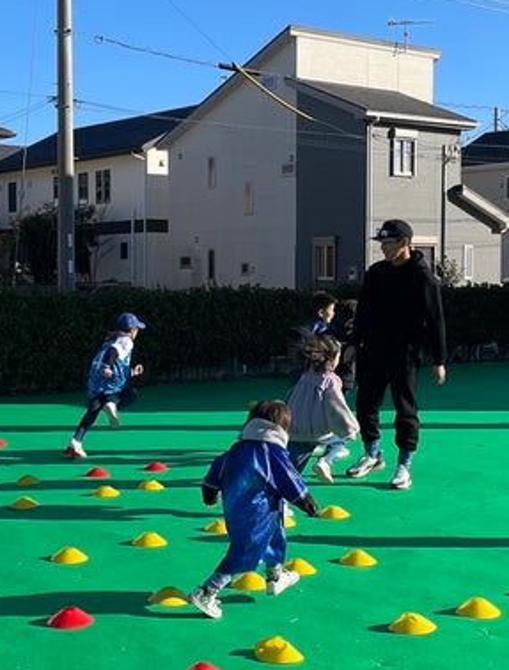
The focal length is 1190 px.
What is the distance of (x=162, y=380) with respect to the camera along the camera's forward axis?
20444 mm

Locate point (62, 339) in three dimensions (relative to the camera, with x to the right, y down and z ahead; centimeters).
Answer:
(-296, 7, 1850)

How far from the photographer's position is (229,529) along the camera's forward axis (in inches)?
244

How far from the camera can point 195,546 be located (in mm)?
7715

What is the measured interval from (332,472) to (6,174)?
155ft

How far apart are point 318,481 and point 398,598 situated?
3757 millimetres

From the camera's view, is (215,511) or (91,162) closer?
(215,511)

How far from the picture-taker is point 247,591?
6.57 m

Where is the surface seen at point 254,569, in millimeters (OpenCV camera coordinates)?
(1, 1244, 6278)

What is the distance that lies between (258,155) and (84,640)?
36.3m

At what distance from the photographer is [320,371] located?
914 centimetres

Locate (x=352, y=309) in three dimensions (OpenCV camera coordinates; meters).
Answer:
(1.33, -0.35, 16.19)

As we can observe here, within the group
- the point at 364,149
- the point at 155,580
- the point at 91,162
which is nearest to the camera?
the point at 155,580

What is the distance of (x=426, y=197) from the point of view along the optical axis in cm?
3793

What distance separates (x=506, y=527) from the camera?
8.32m

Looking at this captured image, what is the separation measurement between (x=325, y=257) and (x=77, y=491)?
96.7 ft

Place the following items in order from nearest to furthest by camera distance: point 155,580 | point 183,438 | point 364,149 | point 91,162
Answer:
point 155,580 < point 183,438 < point 364,149 < point 91,162

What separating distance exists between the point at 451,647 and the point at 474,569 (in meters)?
1.59

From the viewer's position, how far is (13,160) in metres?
56.3

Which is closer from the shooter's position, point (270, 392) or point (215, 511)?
point (215, 511)

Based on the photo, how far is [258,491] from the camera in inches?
245

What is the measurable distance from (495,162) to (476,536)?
42827mm
